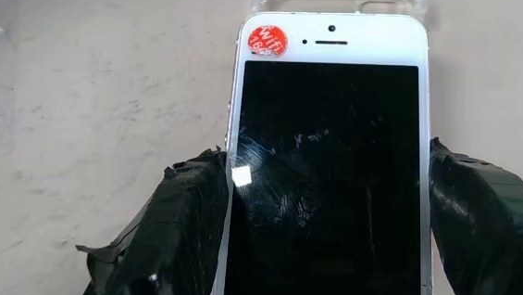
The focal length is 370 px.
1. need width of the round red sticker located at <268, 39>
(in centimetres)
1.1 cm
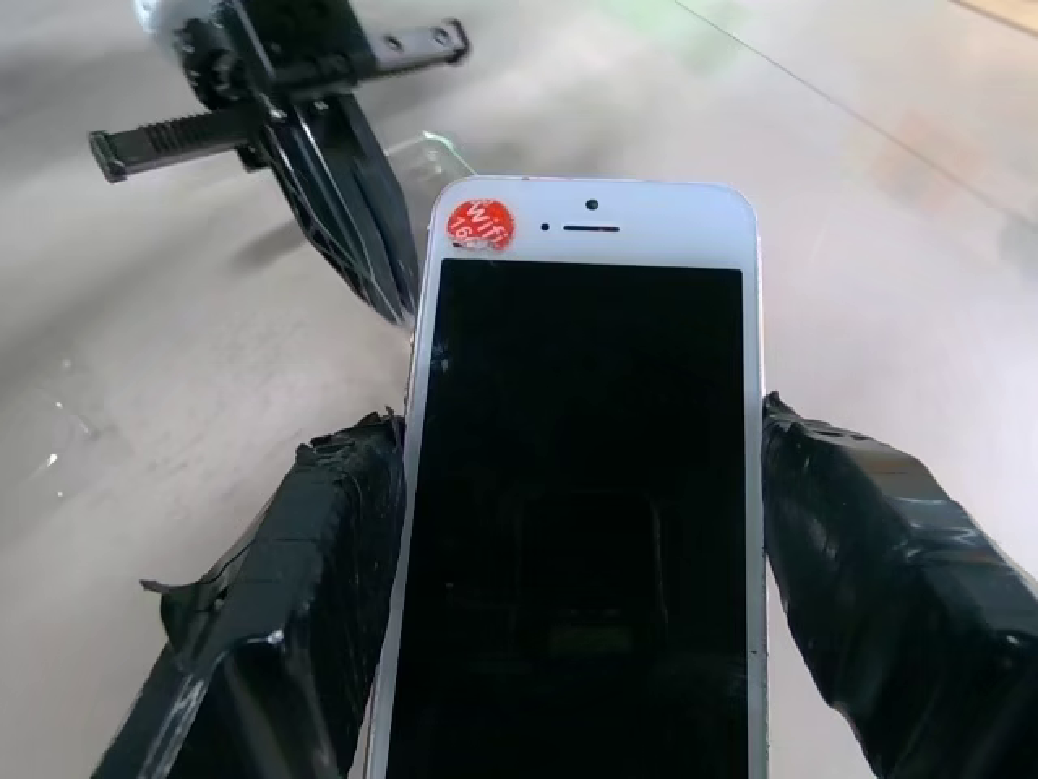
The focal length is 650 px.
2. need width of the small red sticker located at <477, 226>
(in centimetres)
1.1 cm
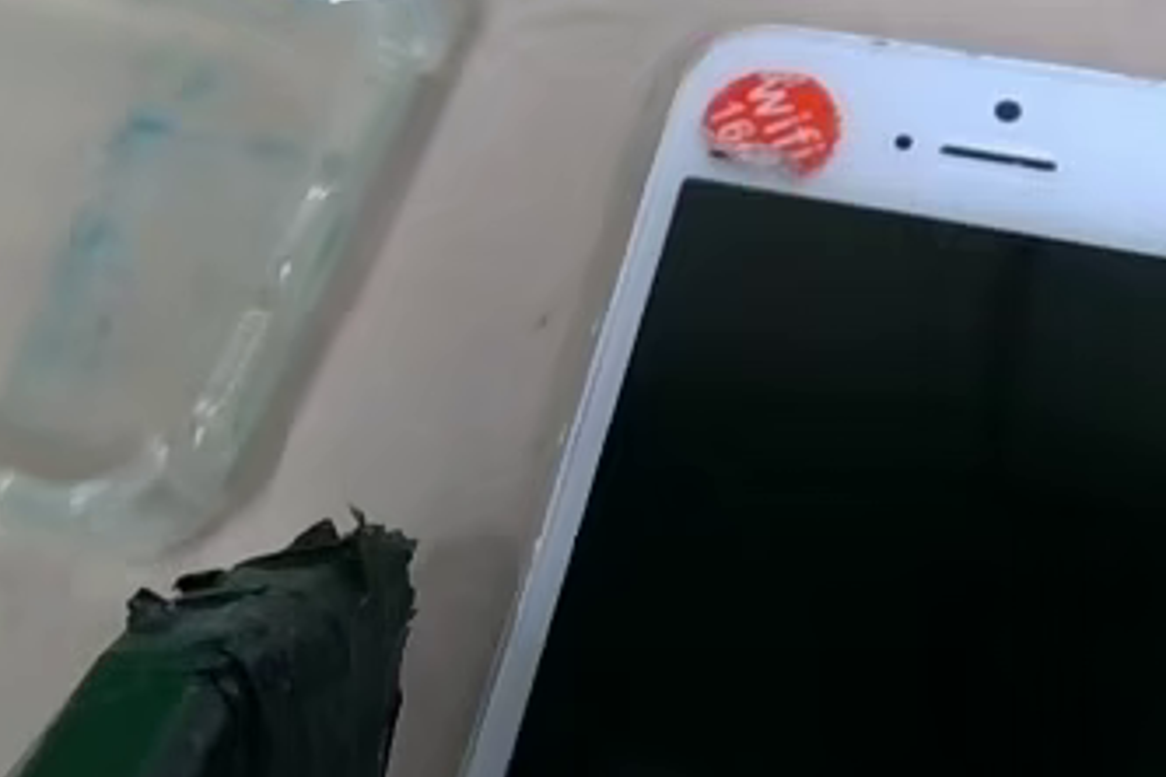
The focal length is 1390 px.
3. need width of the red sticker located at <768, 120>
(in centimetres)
1.1 cm
